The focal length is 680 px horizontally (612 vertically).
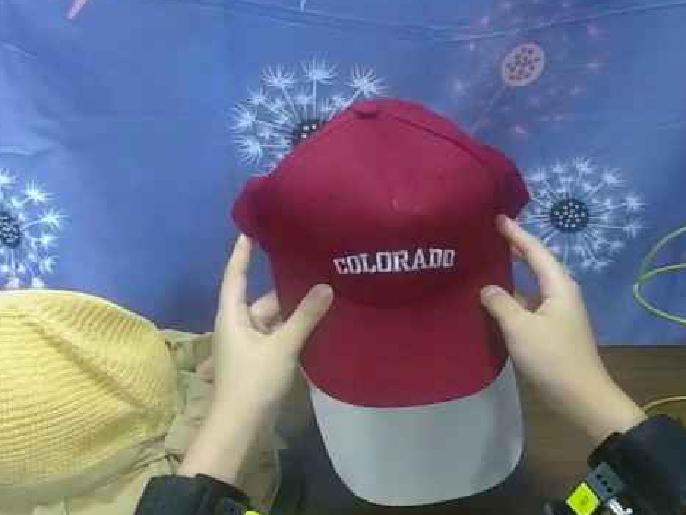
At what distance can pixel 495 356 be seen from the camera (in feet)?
1.52

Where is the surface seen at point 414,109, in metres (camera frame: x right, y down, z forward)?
(0.047, -0.104, 0.445)

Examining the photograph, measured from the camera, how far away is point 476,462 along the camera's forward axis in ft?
1.71

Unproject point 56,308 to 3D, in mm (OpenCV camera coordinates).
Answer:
(-202, 41, 501)

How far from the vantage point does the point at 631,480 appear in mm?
359

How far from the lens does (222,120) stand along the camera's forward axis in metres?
0.71

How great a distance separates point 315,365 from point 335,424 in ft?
0.37

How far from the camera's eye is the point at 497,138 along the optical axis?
0.68 metres

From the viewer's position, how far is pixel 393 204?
416 mm

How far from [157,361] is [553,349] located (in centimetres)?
31.0

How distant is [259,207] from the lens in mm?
461

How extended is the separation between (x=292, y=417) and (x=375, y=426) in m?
0.18

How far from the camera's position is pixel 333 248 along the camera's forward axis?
0.44 metres

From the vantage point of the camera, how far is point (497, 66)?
2.058ft

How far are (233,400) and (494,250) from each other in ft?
0.68

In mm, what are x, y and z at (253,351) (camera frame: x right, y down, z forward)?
(-57, 68, 441)
